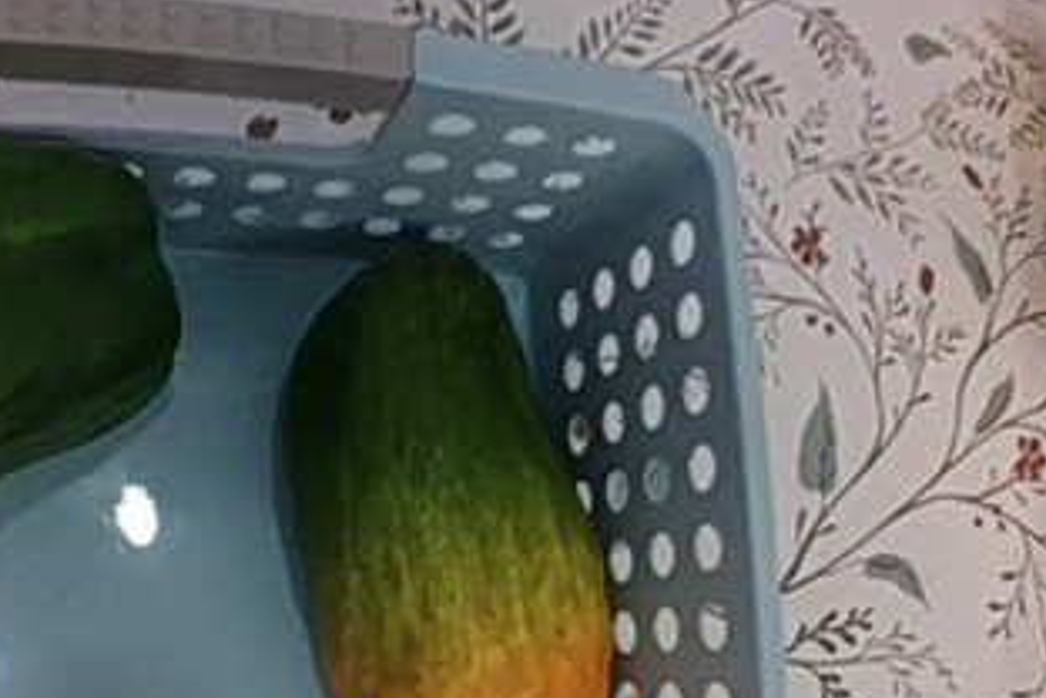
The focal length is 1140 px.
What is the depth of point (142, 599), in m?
0.237
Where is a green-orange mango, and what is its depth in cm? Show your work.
Location: (447, 548)
Edge pixels: (304, 588), (582, 510)
Span in pixels = √((582 - 304)² + (588 - 510)²) = 289 px
Actual span ≈ 5.7 cm
Depth = focal length × actual span / span in pixels = 1140 × 5.7 / 289 = 22.5 cm
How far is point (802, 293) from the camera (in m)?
0.315
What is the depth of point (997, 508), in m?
0.325
